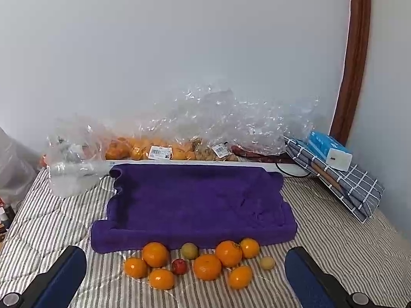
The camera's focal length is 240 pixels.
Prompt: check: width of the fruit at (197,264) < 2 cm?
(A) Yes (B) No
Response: B

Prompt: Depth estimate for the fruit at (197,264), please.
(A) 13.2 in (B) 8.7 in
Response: A

